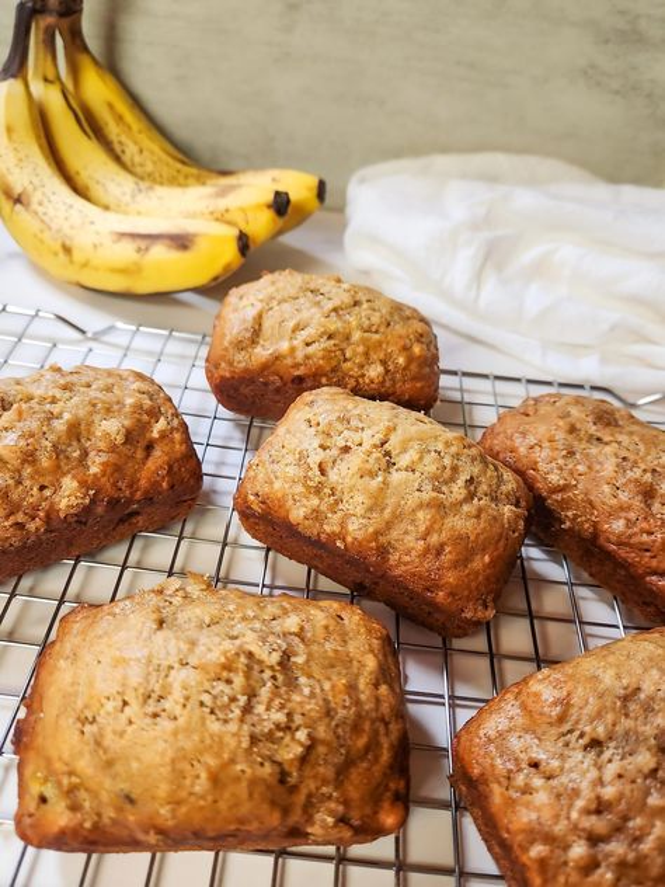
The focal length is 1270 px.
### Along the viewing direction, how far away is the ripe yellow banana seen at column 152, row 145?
59.8cm or so.

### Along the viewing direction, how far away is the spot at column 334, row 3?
56.5cm or so.

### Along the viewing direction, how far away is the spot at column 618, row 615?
45.5cm or so.

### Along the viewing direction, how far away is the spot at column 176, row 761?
37.5cm or so.

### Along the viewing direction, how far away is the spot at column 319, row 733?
38.2cm or so.

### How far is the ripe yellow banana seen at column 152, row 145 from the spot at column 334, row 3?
About 10.8cm.

